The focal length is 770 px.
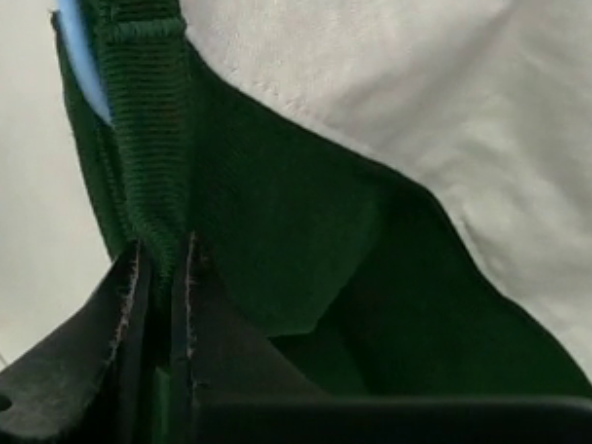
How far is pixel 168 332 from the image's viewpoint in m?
0.099

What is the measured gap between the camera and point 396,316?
11.19 inches

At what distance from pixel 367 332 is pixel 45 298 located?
0.585 feet

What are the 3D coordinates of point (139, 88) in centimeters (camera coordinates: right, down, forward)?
(-2.6, -2.2, 12.6)

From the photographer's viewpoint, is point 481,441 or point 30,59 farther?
point 30,59

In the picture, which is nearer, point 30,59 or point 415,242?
point 415,242

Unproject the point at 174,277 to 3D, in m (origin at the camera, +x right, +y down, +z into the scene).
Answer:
(-0.019, 0.009, 0.122)

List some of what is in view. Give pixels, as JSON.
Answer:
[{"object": "green collar band", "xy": [135, 37]}]

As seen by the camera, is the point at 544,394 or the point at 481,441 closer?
the point at 481,441

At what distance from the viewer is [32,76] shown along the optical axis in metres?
0.449

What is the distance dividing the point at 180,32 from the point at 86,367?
0.210 feet

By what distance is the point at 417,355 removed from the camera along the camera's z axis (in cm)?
28.0

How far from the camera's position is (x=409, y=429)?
0.114ft

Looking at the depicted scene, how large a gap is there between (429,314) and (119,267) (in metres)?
0.175

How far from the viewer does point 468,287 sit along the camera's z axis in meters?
0.282

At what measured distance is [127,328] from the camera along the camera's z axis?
98 millimetres

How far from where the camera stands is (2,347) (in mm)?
378

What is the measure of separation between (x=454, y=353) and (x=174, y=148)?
0.173 m
